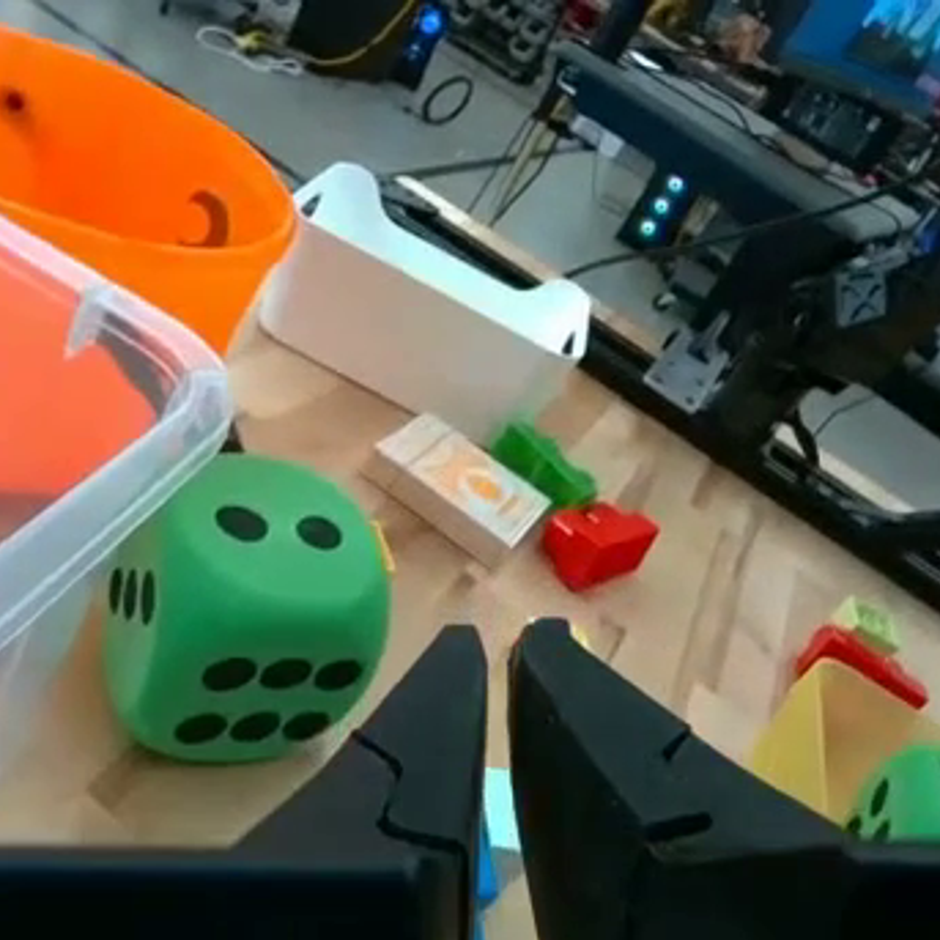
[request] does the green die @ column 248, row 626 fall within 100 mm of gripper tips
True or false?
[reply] False.
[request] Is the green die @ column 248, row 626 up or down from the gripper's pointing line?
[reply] Down.
